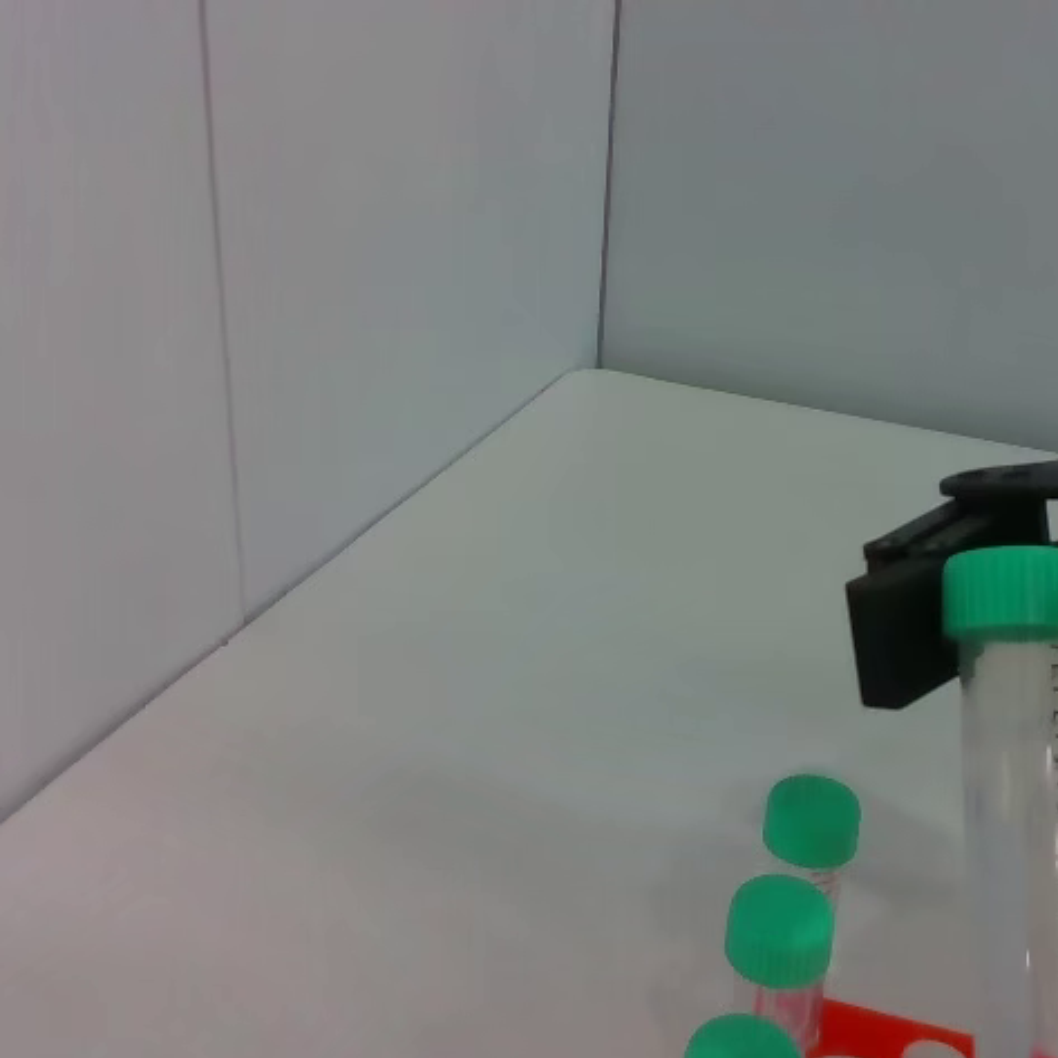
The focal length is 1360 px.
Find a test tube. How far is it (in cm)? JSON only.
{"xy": [813, 810], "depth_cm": 29.6}
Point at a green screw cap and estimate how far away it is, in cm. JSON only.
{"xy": [783, 918], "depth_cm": 26.4}
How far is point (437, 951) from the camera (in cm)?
40.8
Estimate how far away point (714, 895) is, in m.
0.441
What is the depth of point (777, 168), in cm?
79.2
